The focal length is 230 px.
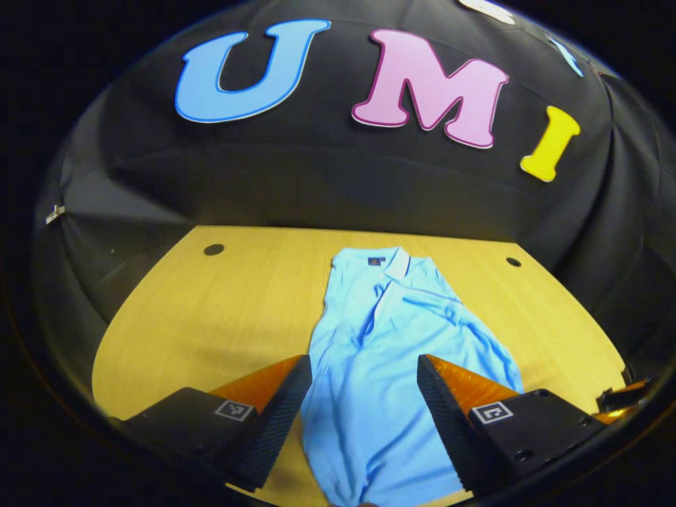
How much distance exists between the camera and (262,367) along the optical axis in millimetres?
260

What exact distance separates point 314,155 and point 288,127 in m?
0.10

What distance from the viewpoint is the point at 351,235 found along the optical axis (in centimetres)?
61.1

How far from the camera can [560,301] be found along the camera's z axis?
0.37m

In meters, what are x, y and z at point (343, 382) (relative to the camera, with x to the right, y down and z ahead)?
(0.001, 0.184, 0.247)

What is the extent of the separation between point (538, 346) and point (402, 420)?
31.0 centimetres

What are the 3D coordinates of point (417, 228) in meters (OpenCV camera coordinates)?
(0.221, -0.081, 0.608)

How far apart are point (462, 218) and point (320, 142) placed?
0.45 meters

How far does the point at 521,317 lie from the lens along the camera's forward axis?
33.9cm

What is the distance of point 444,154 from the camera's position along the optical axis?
0.43 meters

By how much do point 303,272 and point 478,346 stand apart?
356mm

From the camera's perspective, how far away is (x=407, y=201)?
537 millimetres

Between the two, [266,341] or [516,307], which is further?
[516,307]

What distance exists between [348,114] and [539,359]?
0.64m

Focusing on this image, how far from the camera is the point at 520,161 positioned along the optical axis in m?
0.41

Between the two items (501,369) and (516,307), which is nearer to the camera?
(501,369)

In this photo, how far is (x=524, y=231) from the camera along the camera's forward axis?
588mm

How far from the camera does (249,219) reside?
0.59 m

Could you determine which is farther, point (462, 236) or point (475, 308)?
point (462, 236)

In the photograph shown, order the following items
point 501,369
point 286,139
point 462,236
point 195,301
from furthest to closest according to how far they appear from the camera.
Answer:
point 462,236 → point 286,139 → point 195,301 → point 501,369

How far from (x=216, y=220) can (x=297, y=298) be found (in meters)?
0.40

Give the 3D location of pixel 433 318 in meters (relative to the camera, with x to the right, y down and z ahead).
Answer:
(0.158, 0.126, 0.347)

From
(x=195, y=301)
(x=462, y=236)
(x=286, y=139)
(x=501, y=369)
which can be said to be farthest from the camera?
(x=462, y=236)
